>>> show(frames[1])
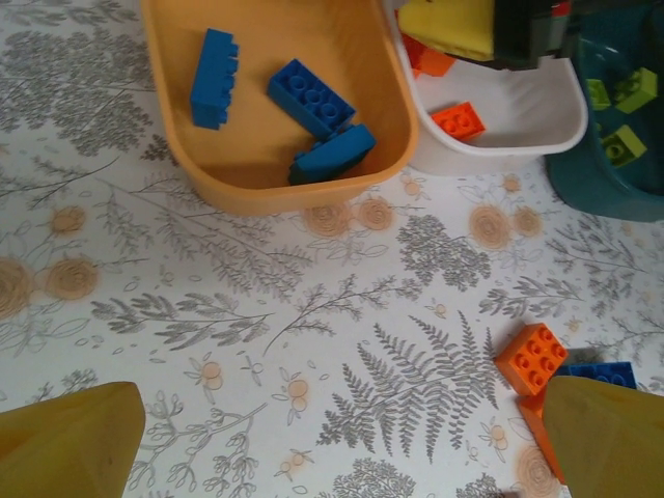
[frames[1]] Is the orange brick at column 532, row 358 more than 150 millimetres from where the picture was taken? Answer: yep
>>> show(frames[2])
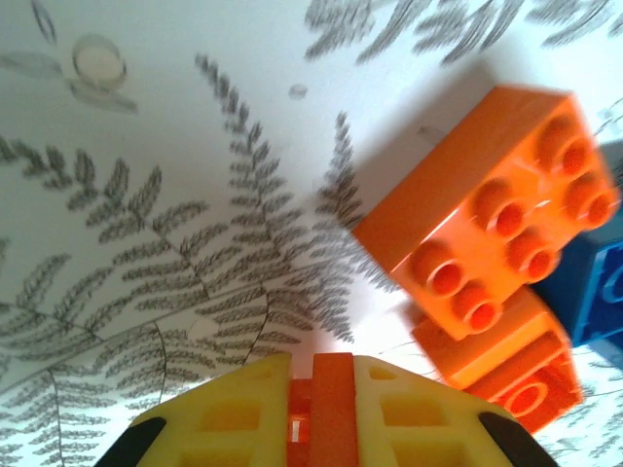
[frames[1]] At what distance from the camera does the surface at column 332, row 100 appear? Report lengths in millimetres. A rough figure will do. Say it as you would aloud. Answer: three hundred nineteen millimetres
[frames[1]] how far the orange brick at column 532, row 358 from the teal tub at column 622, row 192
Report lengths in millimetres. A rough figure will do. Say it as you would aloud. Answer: one hundred fifty-six millimetres
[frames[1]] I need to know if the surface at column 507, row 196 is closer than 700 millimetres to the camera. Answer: yep
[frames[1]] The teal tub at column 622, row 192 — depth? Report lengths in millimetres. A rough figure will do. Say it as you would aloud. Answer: three hundred twenty-five millimetres
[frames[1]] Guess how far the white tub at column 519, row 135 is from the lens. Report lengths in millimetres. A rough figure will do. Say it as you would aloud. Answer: three hundred eighty-four millimetres
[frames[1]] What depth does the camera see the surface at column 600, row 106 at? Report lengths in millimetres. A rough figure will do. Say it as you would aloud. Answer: four hundred twenty-three millimetres
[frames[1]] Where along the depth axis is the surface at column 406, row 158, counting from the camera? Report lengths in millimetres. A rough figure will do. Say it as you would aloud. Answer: two hundred sixty-seven millimetres
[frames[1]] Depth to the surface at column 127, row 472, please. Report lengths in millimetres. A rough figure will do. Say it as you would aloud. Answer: eighty-nine millimetres
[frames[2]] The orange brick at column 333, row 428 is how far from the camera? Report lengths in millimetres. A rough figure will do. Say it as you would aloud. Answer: seventy-one millimetres
